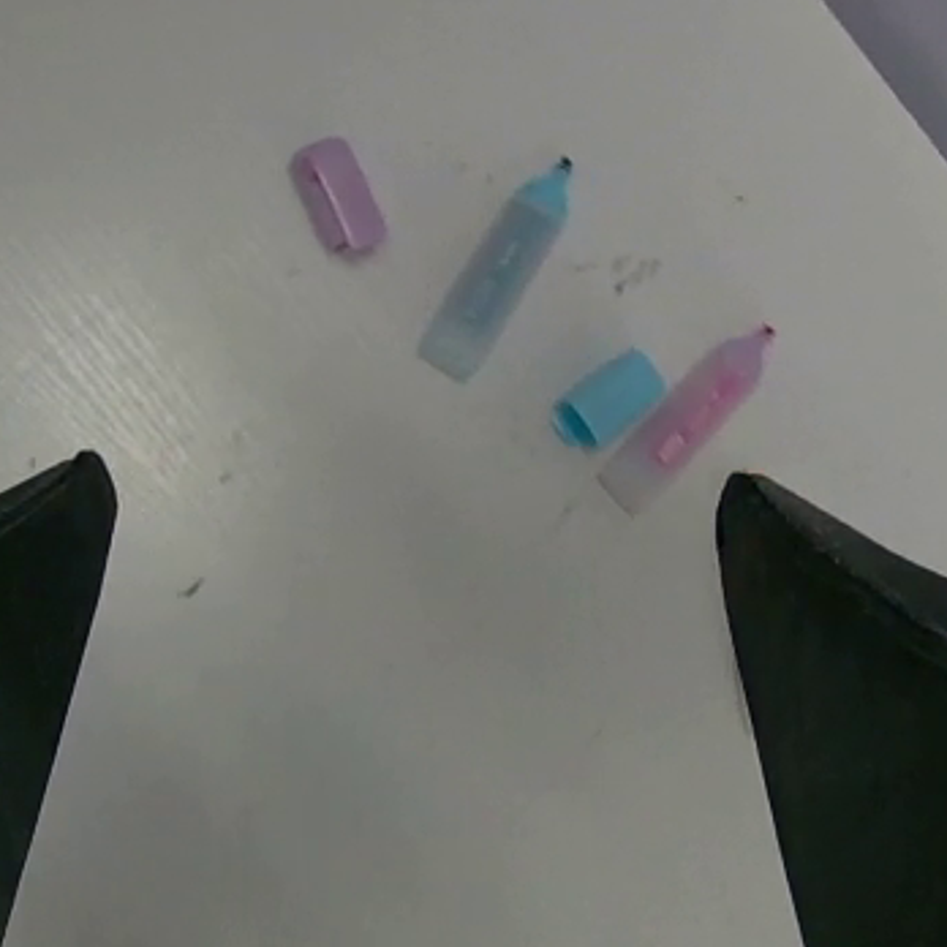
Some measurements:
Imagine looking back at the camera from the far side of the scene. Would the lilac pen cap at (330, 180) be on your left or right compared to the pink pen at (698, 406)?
right

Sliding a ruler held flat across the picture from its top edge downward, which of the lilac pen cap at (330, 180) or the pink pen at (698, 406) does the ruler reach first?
the lilac pen cap

